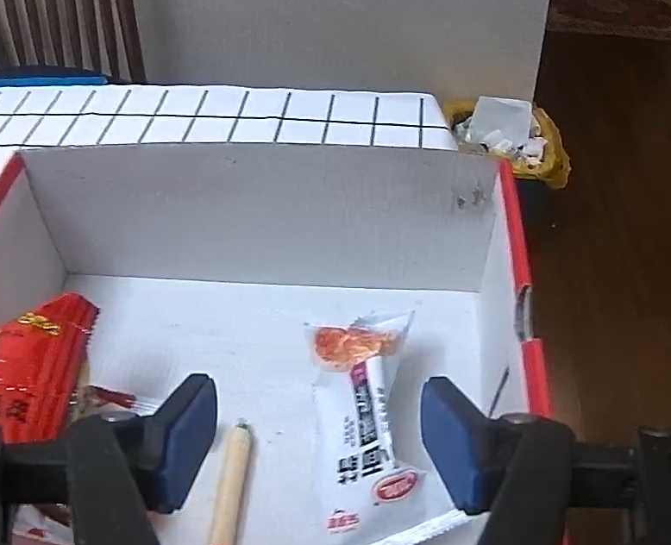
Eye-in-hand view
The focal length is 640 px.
(1) i need the depth for the white wrapped bar near <378, 412>
Answer in mm. Return JSON.
Solution: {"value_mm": 281}
(2) i need the depth for the bin near <507, 136>
Answer in mm. Return JSON.
Solution: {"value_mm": 1161}
(3) i need the depth for the red snack bag near <24, 378>
Answer in mm. Return JSON.
Solution: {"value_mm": 257}
(4) i need the depth for the thin sausage stick near <231, 490>
Answer in mm. Return JSON.
Solution: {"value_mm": 298}
